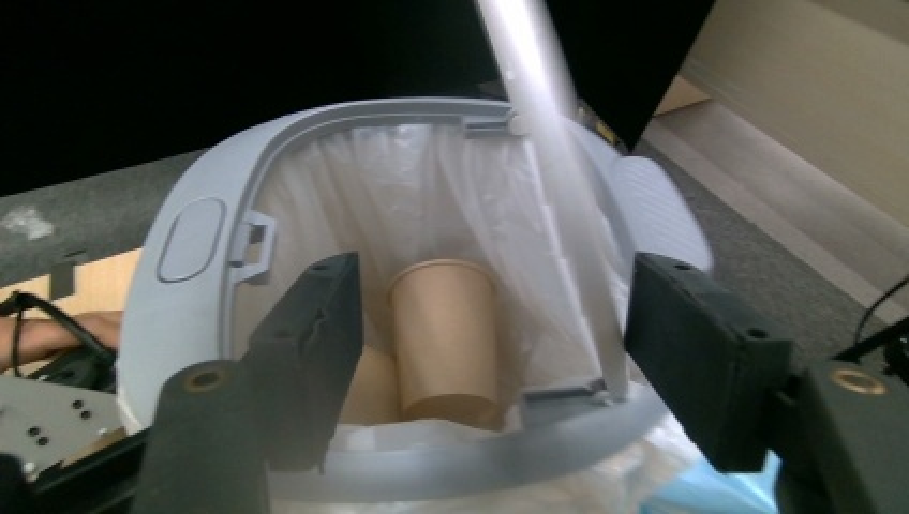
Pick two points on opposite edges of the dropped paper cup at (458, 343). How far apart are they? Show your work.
True span ~ 5.6 cm
Edges: (397, 346), (495, 342)
Span in pixels = sqrt((495 - 397)**2 + (346 - 342)**2) = 98 px
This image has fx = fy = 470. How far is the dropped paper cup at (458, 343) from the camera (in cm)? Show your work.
Depth = focal length * true span / span in pixels = 470 * 5.6 / 98 = 26.9 cm
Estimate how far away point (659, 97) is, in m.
1.242
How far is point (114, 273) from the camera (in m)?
0.467
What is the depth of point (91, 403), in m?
0.262
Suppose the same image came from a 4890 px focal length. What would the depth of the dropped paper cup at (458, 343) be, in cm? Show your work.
Depth = focal length * true span / span in pixels = 4890 * 5.6 / 98 = 279.4 cm
